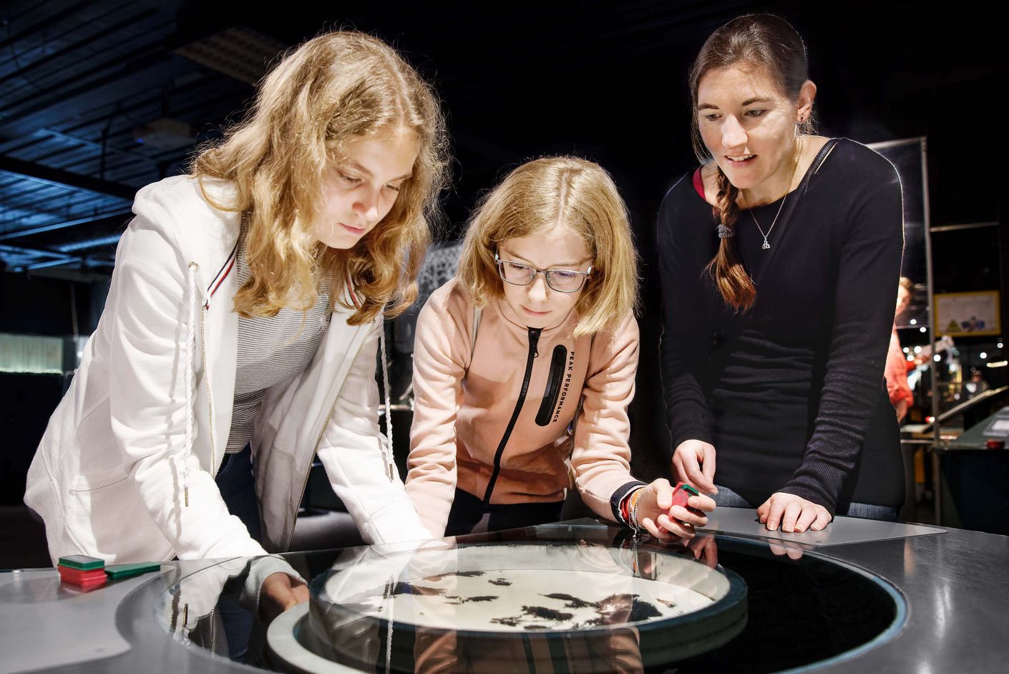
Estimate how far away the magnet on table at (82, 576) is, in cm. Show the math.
Edge pixels: (59, 576), (107, 580)
Actual size ≈ 4.3 cm
Apparent size = sqrt((107 - 59)^2 + (580 - 576)^2) = 48 px
Focal length ≈ 750 px
Depth = focal length * actual size / apparent size = 750 * 4.3 / 48 = 67.2 cm
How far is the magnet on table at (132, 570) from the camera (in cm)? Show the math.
Edge pixels: (106, 574), (160, 565)
Actual size ≈ 5.3 cm
Apparent size = sqrt((160 - 106)^2 + (574 - 565)^2) = 55 px
Depth = focal length * actual size / apparent size = 750 * 5.3 / 55 = 72.3 cm
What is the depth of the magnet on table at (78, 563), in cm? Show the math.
Edge pixels: (58, 560), (105, 566)
Actual size ≈ 4.4 cm
Apparent size = sqrt((105 - 58)^2 + (566 - 560)^2) = 47 px
Depth = focal length * actual size / apparent size = 750 * 4.4 / 47 = 70.2 cm
